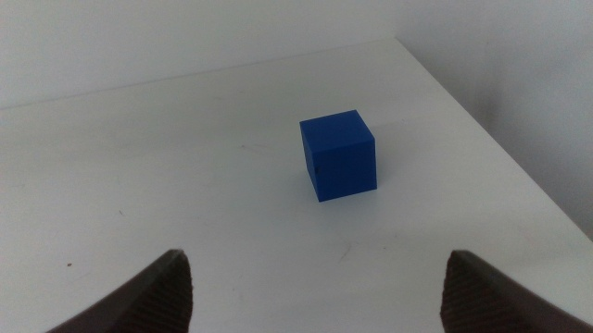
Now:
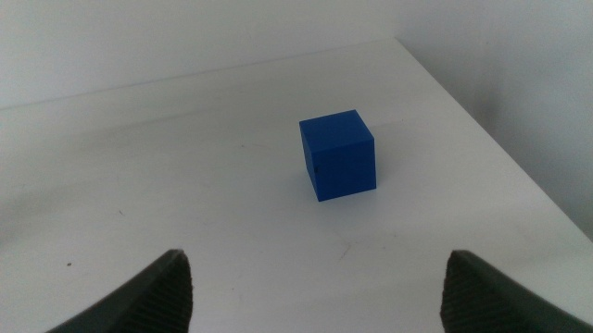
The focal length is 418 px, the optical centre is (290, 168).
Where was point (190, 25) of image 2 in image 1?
[190, 25]
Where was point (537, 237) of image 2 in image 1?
[538, 237]
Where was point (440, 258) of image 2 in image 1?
[441, 259]
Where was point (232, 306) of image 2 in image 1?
[232, 307]
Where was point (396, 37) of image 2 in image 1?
[396, 37]
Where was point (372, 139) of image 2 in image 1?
[372, 139]
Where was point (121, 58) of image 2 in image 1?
[121, 58]
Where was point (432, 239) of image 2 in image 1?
[433, 239]
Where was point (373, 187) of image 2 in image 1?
[374, 187]
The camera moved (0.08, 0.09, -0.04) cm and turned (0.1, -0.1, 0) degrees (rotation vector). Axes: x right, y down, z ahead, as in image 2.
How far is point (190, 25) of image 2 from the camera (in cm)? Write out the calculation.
Match in image 1: (190, 25)
Lens distortion: small
With the camera's turn undone = (190, 25) rotated by (-0.1, 0.1, 0) degrees = (191, 26)
Parallax in x = 191 - 190 = 1 px, too small to triangulate
Estimated depth ≈ 58.7 cm
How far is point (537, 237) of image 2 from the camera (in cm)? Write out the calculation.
Match in image 1: (538, 237)
Lens distortion: small
With the camera's turn undone = (538, 237) rotated by (-0.1, 0.1, 0) degrees = (539, 238)
Parallax in x = 539 - 537 = 2 px, too small to triangulate
Estimated depth ≈ 28.3 cm
